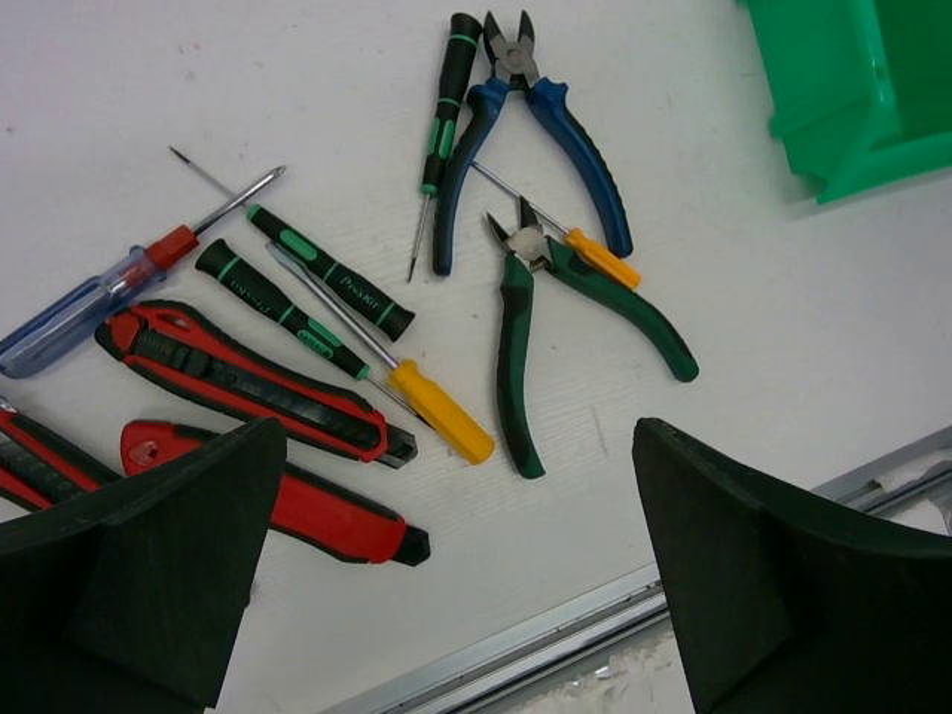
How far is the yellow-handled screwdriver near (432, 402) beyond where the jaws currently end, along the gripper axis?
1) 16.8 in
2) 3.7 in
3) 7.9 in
2)

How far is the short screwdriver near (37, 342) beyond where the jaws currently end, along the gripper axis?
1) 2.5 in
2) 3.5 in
2)

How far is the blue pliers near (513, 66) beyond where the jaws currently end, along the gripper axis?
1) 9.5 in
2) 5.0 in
1)

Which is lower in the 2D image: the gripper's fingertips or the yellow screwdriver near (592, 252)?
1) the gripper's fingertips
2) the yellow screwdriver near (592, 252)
1)

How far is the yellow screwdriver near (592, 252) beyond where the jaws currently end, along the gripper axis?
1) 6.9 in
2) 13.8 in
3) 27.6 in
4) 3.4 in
1)

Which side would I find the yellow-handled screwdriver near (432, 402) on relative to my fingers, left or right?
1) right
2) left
2)

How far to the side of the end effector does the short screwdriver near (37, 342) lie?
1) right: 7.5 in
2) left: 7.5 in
2)

